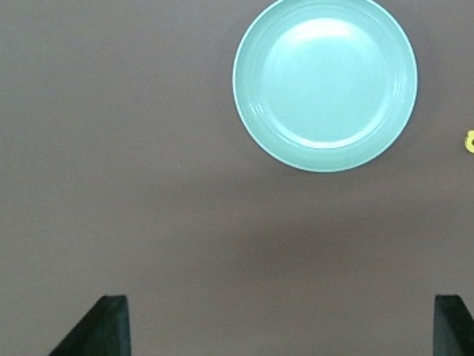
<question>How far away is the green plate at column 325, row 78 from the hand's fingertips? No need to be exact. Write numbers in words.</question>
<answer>Four hundred seventeen millimetres.</answer>
